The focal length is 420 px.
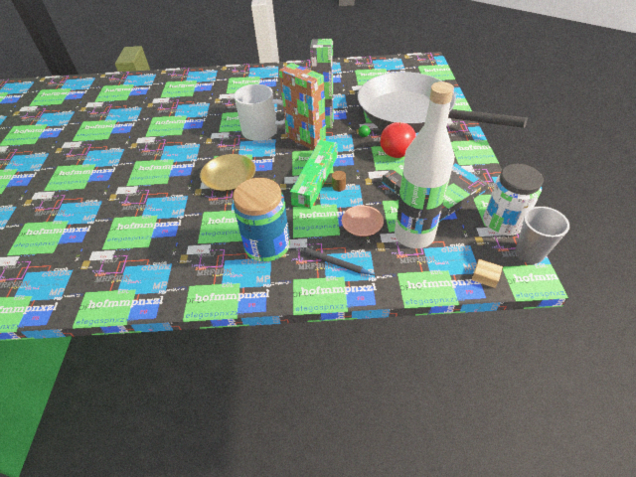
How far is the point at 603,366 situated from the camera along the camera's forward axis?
150.8 cm

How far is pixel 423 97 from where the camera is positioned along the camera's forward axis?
3.655 ft

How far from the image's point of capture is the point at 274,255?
76.5 cm

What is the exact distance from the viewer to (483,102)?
265.7 cm

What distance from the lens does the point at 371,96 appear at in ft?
3.649

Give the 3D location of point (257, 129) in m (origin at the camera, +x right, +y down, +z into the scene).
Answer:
(-0.143, -0.259, 1.004)

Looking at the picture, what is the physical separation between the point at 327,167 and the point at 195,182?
0.967 ft

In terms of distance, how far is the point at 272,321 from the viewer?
2.350 feet

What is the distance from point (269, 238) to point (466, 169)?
478 millimetres

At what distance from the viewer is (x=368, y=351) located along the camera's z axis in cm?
158.5

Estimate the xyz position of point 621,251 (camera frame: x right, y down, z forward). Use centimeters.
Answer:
(132.4, 5.9, 183.9)

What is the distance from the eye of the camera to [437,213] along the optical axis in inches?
28.56

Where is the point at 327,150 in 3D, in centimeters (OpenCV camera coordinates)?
(2.1, -19.3, 92.6)

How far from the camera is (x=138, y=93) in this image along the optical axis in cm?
120.1

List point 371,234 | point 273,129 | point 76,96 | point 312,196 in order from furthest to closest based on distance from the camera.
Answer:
1. point 76,96
2. point 273,129
3. point 312,196
4. point 371,234

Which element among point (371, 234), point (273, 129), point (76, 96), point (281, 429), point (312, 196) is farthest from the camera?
point (281, 429)

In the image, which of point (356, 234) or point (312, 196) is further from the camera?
point (312, 196)

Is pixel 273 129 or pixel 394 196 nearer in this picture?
pixel 394 196

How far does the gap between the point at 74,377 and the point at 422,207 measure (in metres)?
1.497

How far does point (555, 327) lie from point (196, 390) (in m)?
1.365

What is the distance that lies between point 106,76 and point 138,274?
32.21 inches

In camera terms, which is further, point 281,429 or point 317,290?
point 281,429

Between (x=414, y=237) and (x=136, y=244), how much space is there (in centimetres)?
53.1
